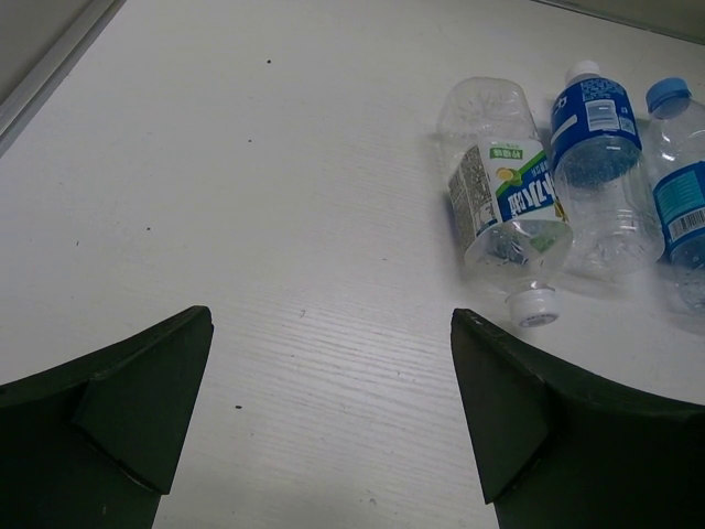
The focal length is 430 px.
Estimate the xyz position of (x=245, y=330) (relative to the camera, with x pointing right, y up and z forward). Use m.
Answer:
(-0.066, -0.041, 0.289)

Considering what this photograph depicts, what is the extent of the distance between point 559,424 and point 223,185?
1.020ft

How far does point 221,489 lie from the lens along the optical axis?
0.245m

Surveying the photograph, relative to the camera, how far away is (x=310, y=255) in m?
0.320

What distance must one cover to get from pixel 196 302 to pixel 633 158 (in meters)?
0.348

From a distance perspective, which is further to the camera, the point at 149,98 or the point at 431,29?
the point at 431,29

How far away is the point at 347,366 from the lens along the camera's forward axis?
0.285m

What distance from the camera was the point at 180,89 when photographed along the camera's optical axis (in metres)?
0.383

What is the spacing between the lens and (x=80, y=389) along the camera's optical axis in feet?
0.260

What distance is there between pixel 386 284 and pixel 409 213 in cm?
6.8

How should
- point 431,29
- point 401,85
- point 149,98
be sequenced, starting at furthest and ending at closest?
point 431,29
point 401,85
point 149,98

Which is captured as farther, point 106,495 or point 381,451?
point 381,451

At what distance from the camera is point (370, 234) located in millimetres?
334

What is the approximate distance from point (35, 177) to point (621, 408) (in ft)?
1.285

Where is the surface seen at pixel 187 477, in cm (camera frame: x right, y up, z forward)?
(-9.0, -12.0, 24.6)

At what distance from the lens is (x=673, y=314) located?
333 mm

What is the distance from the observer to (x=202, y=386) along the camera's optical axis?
269 millimetres

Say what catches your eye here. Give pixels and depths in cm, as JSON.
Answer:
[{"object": "white-green bottle", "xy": [506, 203], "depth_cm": 28.2}, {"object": "blue bottles", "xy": [595, 154], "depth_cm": 33.5}]
